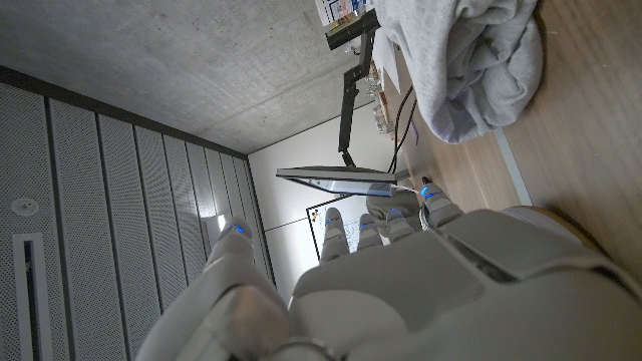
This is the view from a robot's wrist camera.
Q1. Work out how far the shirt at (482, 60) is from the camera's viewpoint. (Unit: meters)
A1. It's about 0.196 meters away.

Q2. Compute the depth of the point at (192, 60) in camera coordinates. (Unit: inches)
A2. About 50.0 inches.

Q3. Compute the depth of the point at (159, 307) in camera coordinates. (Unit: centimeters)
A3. About 134.2 centimeters from the camera.

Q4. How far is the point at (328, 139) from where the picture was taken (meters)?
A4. The camera is 2.493 meters from the point at (328, 139).

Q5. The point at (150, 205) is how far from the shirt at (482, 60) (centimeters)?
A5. roughly 181.5 centimeters

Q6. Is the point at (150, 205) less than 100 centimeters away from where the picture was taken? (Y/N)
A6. N

